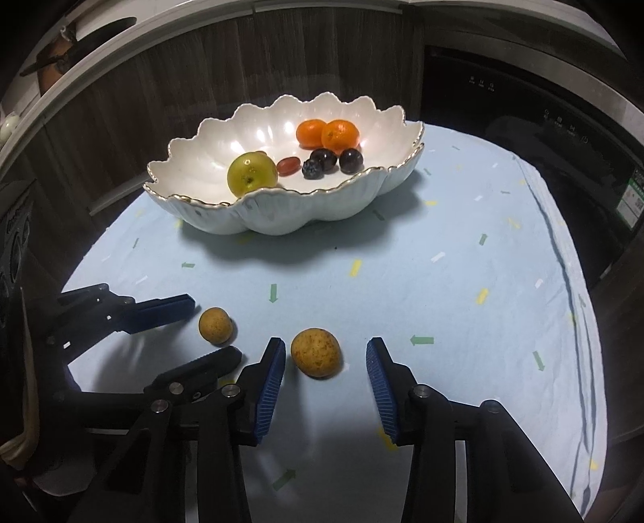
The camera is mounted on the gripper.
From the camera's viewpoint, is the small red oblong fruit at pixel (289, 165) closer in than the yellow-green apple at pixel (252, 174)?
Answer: no
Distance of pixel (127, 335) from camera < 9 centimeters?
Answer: no
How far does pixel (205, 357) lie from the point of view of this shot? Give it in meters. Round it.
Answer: 0.11 meters
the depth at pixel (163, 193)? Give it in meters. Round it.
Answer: 0.18 meters
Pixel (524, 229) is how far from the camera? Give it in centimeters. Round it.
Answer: 19 centimeters
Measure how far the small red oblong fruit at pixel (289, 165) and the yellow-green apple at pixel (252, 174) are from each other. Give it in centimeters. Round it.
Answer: 7 centimeters
